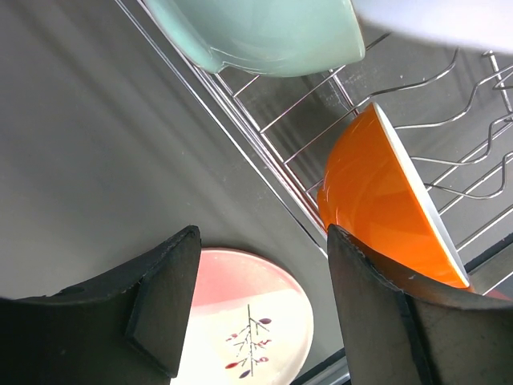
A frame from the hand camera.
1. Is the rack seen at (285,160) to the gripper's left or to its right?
right
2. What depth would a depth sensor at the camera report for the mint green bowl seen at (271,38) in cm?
10.5
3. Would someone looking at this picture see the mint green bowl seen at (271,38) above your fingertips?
yes
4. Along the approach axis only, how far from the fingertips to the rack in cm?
9.8
